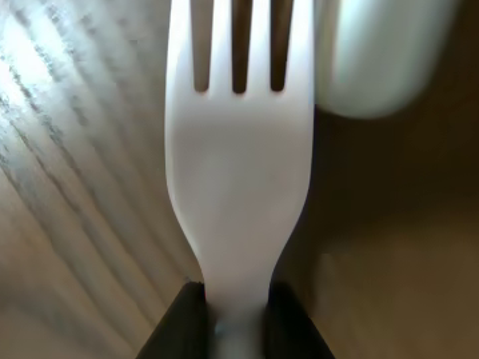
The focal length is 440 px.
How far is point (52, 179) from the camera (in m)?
0.101
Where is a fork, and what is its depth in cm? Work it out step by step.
Location: (239, 134)
Endpoints: (166, 162), (310, 164)
Apparent span = sqrt((310 - 166)^2 + (164 - 162)^2) = 144 px
Actual span ≈ 3.1 cm
Distance from the camera = focal length * actual span / apparent span = 440 * 3.1 / 144 = 9.5 cm
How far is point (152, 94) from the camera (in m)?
0.092
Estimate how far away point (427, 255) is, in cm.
11.1
